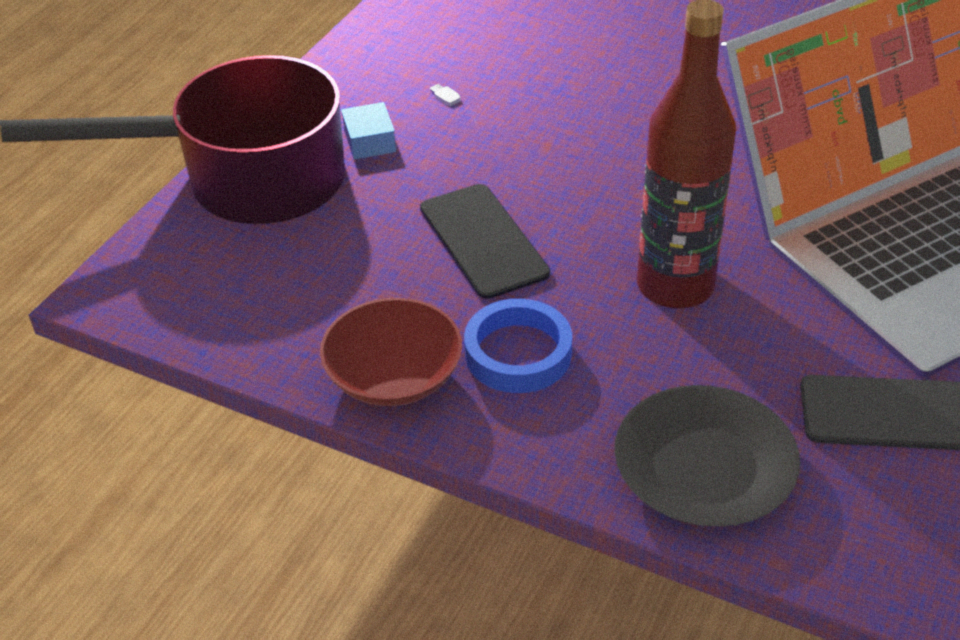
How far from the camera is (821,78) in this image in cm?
130.9

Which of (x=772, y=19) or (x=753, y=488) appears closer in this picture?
(x=753, y=488)

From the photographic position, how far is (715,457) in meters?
1.12

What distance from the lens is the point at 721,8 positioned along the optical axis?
107.9 centimetres

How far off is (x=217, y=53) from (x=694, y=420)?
6.977 feet

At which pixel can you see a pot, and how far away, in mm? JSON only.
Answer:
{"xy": [240, 121], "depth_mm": 1462}

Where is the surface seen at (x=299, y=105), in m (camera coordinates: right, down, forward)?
(-0.198, -0.235, 1.452)

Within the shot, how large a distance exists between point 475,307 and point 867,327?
366mm

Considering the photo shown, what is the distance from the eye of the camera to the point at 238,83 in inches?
56.37

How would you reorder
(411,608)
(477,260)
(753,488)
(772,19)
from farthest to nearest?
(411,608)
(772,19)
(477,260)
(753,488)

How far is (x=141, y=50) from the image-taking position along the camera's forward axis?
3019 mm

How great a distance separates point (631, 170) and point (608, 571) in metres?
0.77

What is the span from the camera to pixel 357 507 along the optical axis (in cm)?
206.1

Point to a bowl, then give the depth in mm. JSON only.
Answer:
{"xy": [391, 351], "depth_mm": 1223}

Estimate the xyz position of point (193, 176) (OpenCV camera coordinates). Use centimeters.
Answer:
(-29.5, -14.8, 136.3)

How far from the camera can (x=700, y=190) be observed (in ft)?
3.81

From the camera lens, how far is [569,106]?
1.50 metres

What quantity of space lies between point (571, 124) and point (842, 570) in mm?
630

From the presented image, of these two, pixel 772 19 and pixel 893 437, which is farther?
pixel 772 19
